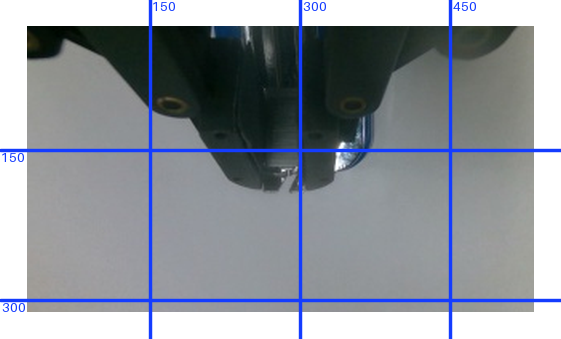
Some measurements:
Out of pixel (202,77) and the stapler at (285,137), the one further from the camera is the stapler at (285,137).
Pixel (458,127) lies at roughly 13.3 cm from the camera.
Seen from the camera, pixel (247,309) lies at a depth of 20.1 cm.
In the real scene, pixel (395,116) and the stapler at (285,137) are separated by 6.4 cm, point to point.
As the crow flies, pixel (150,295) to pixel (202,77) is 18.2 cm.
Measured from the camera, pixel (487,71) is 12.3 cm away.
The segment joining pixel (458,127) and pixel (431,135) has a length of 1.1 cm.
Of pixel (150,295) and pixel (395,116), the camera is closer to pixel (395,116).
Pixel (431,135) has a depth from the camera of 13.7 cm.
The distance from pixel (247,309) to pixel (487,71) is 17.1 cm.
